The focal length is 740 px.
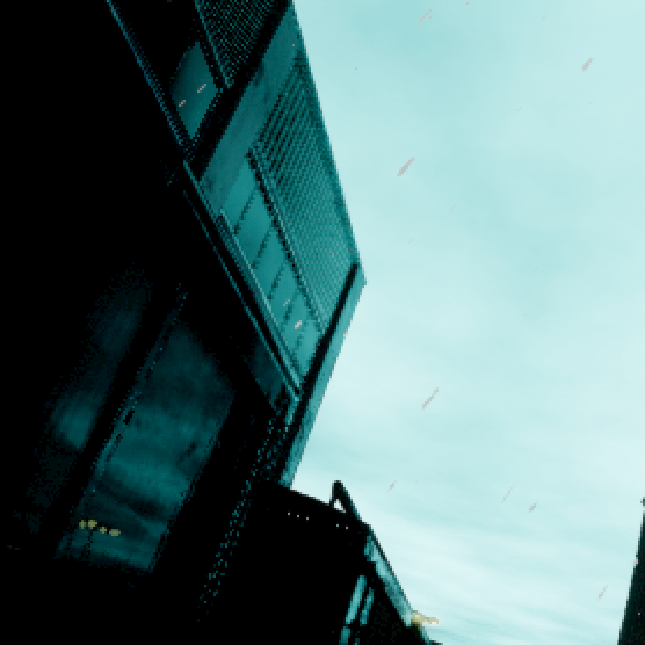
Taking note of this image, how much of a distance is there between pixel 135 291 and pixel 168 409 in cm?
60

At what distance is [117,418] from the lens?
297cm

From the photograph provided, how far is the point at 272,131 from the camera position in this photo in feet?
52.0

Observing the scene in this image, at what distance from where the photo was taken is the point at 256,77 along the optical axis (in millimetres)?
14466

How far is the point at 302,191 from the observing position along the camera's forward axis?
58.1 feet

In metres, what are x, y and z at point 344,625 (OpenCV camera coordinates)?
(0.21, 2.88, 6.75)

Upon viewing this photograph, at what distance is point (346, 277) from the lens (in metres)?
21.5

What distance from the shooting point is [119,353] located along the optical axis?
3.02 metres

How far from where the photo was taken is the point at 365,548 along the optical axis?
6955mm

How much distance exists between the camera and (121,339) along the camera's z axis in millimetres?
3023

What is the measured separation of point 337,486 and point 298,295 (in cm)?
1165

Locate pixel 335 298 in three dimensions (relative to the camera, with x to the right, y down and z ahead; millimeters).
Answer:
(463, -544, 20921)

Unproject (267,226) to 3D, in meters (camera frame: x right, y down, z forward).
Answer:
(-1.02, -1.90, 16.61)

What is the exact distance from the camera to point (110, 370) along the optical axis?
2.98 metres
